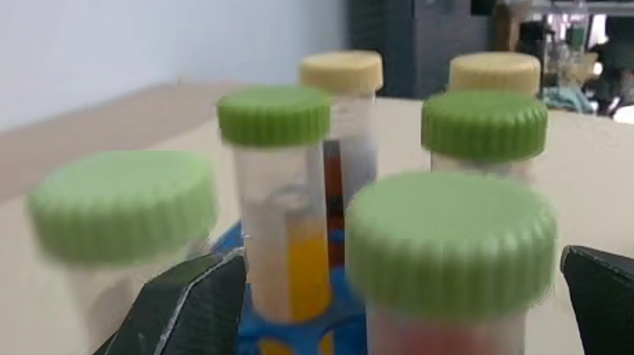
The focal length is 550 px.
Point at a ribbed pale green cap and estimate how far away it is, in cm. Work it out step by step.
Pixel: (112, 209)
Edge pixels: (29, 211), (216, 204)
Apparent span = √((216 − 29)² + (211 − 204)²) = 187 px
Real span ≈ 3.4 cm
Depth = focal length × real span / apparent span = 550 × 3.4 / 187 = 10.0 cm
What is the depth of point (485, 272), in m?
0.077
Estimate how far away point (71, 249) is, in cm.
9.7
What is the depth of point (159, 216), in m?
0.097
